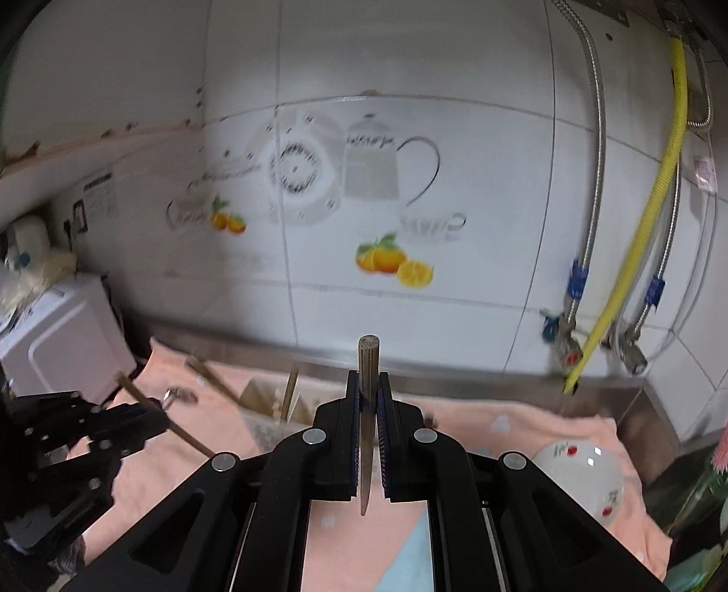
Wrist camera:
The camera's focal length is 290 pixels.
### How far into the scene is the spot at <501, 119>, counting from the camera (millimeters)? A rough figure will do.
251 millimetres

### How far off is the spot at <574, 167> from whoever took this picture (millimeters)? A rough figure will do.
249 millimetres

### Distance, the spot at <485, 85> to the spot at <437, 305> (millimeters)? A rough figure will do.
282 millimetres

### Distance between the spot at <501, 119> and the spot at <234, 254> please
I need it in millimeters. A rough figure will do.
401 millimetres

